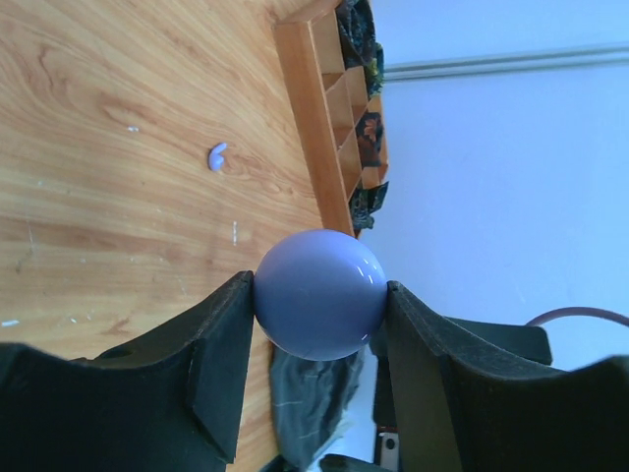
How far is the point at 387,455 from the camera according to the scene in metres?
0.21

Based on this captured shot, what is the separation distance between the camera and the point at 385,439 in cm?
22.1

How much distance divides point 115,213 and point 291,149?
283mm

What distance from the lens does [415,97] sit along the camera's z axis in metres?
0.84

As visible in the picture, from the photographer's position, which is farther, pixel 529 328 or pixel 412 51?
pixel 412 51

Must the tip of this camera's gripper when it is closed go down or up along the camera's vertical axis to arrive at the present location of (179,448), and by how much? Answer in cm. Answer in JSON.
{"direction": "down", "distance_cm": 2.3}

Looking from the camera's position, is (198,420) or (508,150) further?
(508,150)

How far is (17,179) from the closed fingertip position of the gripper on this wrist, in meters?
0.19

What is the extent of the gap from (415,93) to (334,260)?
81.5 cm

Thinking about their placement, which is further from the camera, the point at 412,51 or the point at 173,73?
the point at 412,51

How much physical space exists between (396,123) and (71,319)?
0.76 meters

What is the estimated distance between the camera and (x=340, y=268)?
129 millimetres

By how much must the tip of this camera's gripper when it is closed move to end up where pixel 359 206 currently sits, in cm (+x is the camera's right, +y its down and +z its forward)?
(6.3, -7.3, 47.6)

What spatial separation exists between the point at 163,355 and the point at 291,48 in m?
0.46

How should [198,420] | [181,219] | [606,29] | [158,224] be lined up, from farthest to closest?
1. [606,29]
2. [181,219]
3. [158,224]
4. [198,420]

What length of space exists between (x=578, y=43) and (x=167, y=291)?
82.0 centimetres

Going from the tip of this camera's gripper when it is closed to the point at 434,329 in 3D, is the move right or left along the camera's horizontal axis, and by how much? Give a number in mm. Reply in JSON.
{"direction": "right", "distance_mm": 29}

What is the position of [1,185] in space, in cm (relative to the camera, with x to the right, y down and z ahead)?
(-17.7, -3.0, 21.0)

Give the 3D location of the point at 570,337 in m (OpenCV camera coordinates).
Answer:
(0.444, 0.175, 0.675)

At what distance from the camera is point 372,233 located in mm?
837

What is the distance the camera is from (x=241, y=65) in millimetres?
403

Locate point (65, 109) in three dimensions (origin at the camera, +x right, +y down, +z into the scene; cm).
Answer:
(-16.1, -8.2, 23.9)

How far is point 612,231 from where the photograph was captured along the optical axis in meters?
0.67

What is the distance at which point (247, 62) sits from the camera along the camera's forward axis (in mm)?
412

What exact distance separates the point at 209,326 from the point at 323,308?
0.04 m

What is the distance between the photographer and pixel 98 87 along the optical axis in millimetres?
259

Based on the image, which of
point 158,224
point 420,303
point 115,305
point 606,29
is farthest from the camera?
point 606,29
